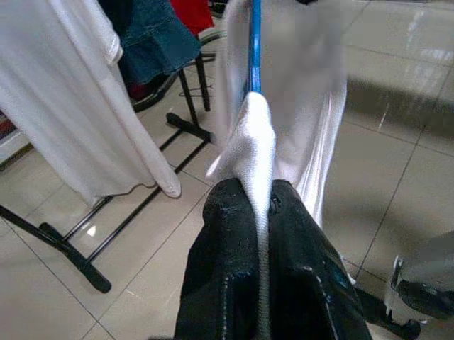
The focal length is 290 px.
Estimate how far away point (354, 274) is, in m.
0.833
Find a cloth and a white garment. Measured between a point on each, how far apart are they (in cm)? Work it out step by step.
Cloth: pixel (201, 20), depth ~ 86.4 cm
White garment: pixel (64, 95), depth ~ 72.9 cm
Offset in the image plane ~ 42.7 cm
Depth offset = 86.4 - 72.9 = 13.5 cm
Distance = sqrt(offset in the image plane**2 + depth offset**2) = sqrt(42.7**2 + 13.5**2) = 44.8 cm
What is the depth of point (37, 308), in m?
0.881
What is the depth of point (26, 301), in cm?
89.7
